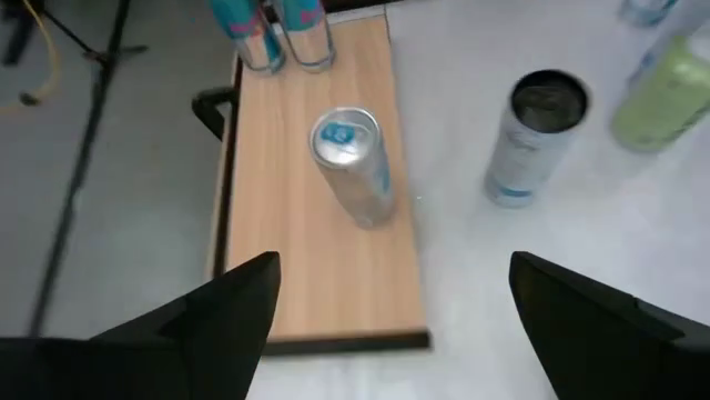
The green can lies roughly 363 mm from the fingertips.
